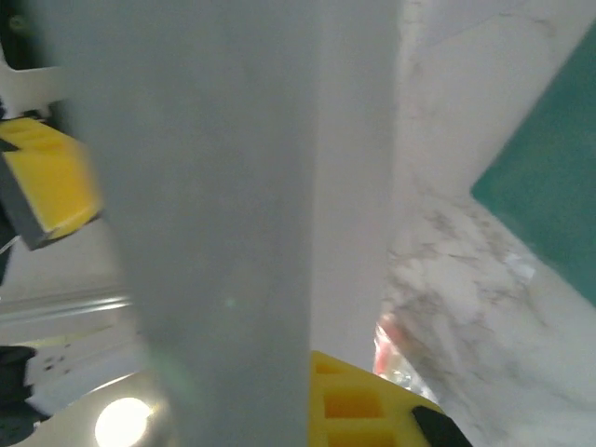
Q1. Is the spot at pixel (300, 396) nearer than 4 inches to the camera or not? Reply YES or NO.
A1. YES

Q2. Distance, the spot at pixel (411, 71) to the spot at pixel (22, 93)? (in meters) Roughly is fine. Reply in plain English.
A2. A string stretched from the spot at pixel (411, 71) to the spot at pixel (22, 93) would measure 0.27 meters.

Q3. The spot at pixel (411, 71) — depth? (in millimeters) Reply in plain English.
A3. The spot at pixel (411, 71) has a depth from the camera of 299 millimeters.

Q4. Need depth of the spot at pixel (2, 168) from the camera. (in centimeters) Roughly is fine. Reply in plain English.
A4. Relative to the camera, the spot at pixel (2, 168) sits at a depth of 14 centimeters.

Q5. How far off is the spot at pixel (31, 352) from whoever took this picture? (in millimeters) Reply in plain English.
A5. The spot at pixel (31, 352) has a depth from the camera of 417 millimeters.

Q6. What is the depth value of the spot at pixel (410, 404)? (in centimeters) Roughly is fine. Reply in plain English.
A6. The camera is separated from the spot at pixel (410, 404) by 6 centimeters.

